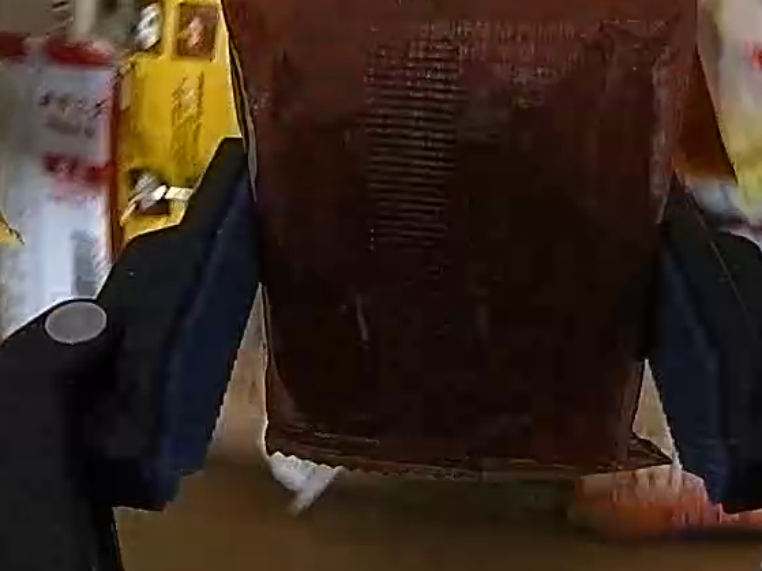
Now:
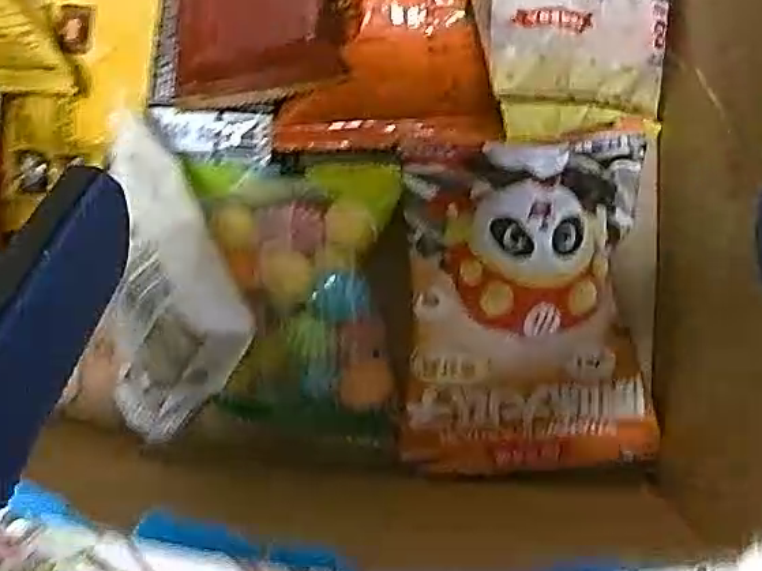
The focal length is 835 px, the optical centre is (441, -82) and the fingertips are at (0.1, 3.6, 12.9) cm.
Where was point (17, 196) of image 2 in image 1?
[133, 221]
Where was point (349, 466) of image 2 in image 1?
[514, 522]
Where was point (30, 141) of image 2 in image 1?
[147, 158]
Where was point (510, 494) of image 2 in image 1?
[686, 569]
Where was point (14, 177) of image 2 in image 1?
[129, 200]
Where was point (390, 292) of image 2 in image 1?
[571, 340]
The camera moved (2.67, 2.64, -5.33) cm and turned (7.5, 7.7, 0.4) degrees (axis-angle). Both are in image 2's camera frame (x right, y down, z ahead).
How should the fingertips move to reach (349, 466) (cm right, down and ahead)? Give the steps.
Match in image 1: (514, 522)
Lens distortion: too large to triangulate
Estimated depth ≈ 23.5 cm
Right of the camera ≈ -3.1 cm
Down from the camera ≈ 18.5 cm
Offset = (right, down, depth) - fingertips = (-3.1, 18.5, 23.5) - (0.1, 3.6, 12.9) = (-3.2, 14.9, 10.6) cm
If I closed now, would that point be between the fingertips? no
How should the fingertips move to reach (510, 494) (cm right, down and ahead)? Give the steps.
Match in image 1: (686, 569)
Lens distortion: too large to triangulate
Estimated depth ≈ 21.0 cm
Right of the camera ≈ 2.1 cm
Down from the camera ≈ 17.7 cm
Offset = (right, down, depth) - fingertips = (2.1, 17.7, 21.0) - (0.1, 3.6, 12.9) = (2.0, 14.1, 8.1) cm
If I closed now, would that point be between the fingertips? no
